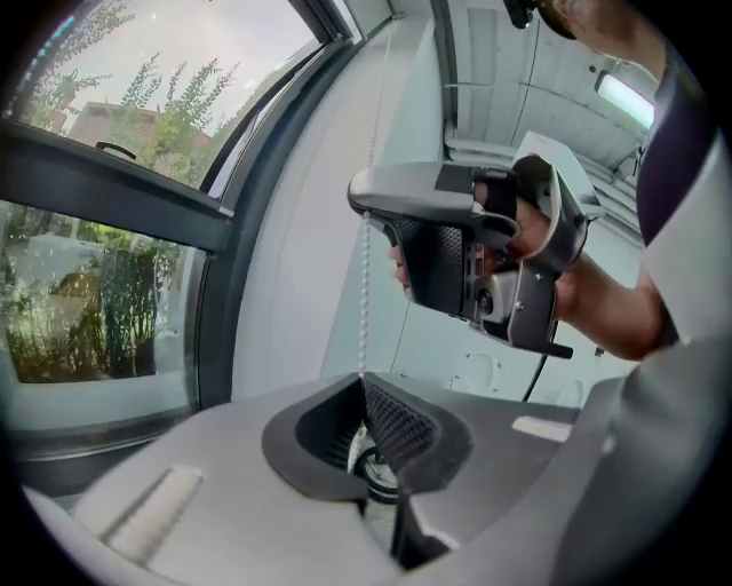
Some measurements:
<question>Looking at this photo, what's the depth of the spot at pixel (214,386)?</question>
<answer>30.7 cm.</answer>
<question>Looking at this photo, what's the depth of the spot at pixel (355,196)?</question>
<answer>9.7 cm.</answer>
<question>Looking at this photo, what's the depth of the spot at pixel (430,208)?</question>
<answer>8.3 cm.</answer>
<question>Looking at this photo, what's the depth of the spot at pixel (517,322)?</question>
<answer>7.4 cm.</answer>
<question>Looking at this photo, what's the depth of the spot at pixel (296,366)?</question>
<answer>24.7 cm.</answer>
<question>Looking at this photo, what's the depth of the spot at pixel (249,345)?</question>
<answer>30.0 cm.</answer>
